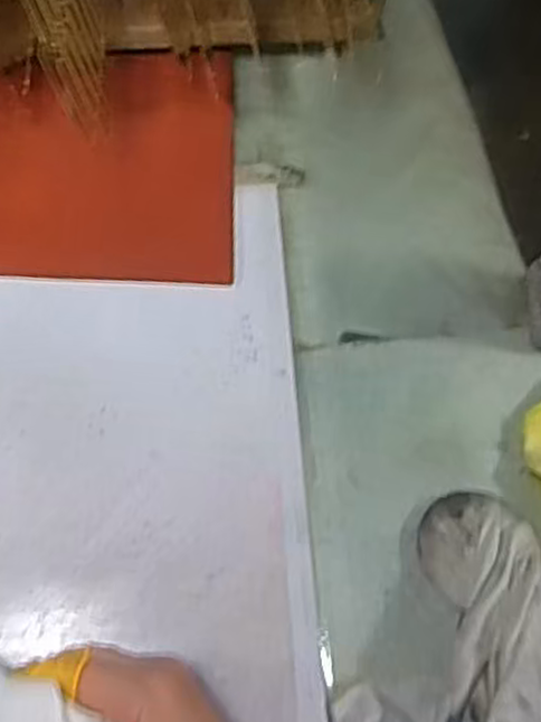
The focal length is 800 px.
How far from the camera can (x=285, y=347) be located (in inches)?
18.99

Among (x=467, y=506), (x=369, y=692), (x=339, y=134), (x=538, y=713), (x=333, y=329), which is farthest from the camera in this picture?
(x=339, y=134)

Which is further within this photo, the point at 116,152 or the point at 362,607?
the point at 116,152

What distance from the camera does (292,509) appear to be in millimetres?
444

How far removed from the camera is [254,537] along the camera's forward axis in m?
0.434

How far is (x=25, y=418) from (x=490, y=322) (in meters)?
0.291

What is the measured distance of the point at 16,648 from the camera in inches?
15.52

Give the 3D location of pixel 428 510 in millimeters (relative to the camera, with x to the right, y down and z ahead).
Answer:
(84, 80, 451)

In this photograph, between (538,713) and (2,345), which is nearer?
(538,713)

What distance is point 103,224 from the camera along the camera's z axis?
502 millimetres

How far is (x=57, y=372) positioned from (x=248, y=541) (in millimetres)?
144

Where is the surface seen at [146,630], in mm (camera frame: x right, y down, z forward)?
(-63, 135, 409)

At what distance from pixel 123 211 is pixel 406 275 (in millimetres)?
188

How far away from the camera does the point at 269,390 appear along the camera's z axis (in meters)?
0.469

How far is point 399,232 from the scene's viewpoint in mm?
543

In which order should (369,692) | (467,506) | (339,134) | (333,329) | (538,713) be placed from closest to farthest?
1. (538,713)
2. (369,692)
3. (467,506)
4. (333,329)
5. (339,134)

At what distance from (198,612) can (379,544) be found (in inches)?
4.13

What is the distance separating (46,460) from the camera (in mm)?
435

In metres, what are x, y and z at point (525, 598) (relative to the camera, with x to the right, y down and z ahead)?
(0.118, 0.110, 0.399)

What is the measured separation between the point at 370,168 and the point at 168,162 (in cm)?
14.1

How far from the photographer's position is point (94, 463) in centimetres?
43.9

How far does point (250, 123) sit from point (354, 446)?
0.781 ft

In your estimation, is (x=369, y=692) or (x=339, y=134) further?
(x=339, y=134)
